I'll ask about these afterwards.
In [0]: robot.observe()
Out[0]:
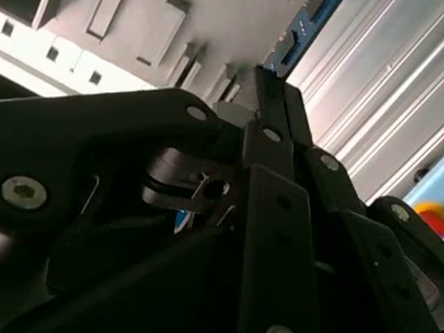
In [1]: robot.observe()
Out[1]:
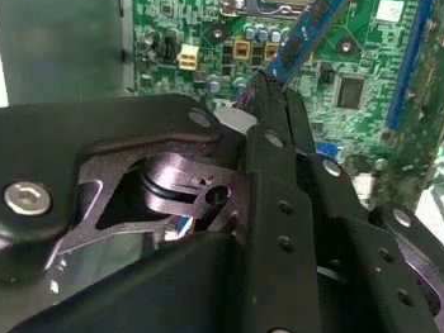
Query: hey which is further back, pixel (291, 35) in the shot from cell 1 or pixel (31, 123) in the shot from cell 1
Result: Pixel (291, 35) in the shot from cell 1 is the farther one.
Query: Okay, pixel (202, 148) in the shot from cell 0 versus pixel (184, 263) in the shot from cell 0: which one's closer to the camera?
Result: Should be pixel (184, 263) in the shot from cell 0.
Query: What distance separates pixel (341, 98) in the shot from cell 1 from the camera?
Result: Roughly 12.0in from the viewpoint.
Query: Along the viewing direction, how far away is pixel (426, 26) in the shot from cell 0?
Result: It's 15.0in away.
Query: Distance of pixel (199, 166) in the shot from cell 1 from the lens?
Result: Around 4.6in.
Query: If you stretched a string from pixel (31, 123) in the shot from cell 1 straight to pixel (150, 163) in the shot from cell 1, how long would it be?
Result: I'd say 1.2in.
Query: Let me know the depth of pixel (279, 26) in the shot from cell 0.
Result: Roughly 15.1in from the viewpoint.
